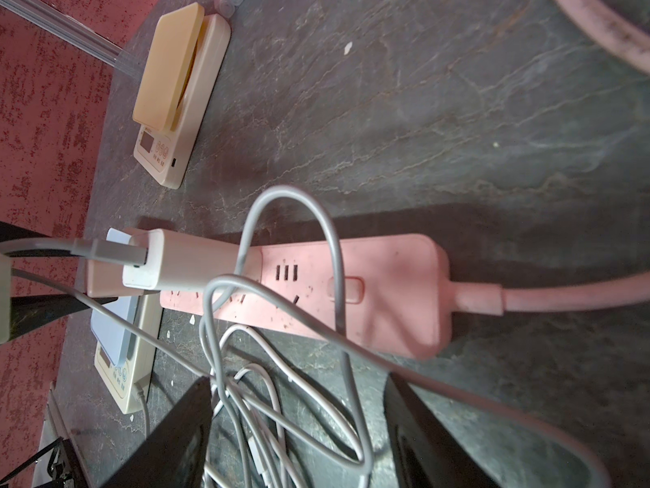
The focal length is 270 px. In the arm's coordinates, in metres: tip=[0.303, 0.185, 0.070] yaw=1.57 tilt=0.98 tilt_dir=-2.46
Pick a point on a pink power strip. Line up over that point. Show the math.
Pink power strip: pixel (397, 280)
Spot straight below the gripper: (375, 370)
Offset right in the picture ~ 0.026 m
Offset up in the picture ~ 0.038 m
Picture right, in the arm's axes = (cos(yaw), sin(yaw)) = (cos(1.57), sin(1.57)) = (0.001, 1.000)
Picture up, in the arm's axes = (-sin(yaw), cos(yaw)) = (-1.000, 0.001)
Move = offset right * picture right + offset up * picture up = 0.026 * (0.001, 1.000) + 0.038 * (-1.000, 0.001) = (-0.038, 0.026) m
New position = tip + move = (0.303, 0.185) + (-0.038, 0.026) = (0.265, 0.211) m
Distance to move = sqrt((-0.038)**2 + 0.026**2) = 0.046 m
Lined up already (within 0.02 m)? 0.046 >= 0.02, so no
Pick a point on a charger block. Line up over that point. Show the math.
Charger block: pixel (118, 377)
Spot straight below the gripper: (375, 370)
Offset right in the picture ~ -0.295 m
Offset up in the picture ~ -0.042 m
Picture right, in the arm's axes = (cos(yaw), sin(yaw)) = (cos(1.57), sin(1.57)) = (0.001, 1.000)
Picture up, in the arm's axes = (-sin(yaw), cos(yaw)) = (-1.000, 0.001)
Move = offset right * picture right + offset up * picture up = -0.295 * (0.001, 1.000) + (-0.042) * (-1.000, 0.001) = (0.042, -0.295) m
New position = tip + move = (0.303, 0.185) + (0.042, -0.295) = (0.345, -0.110) m
Distance to move = sqrt(0.042**2 + (-0.295)**2) = 0.298 m
Lined up already (within 0.02 m)? 0.298 >= 0.02, so no
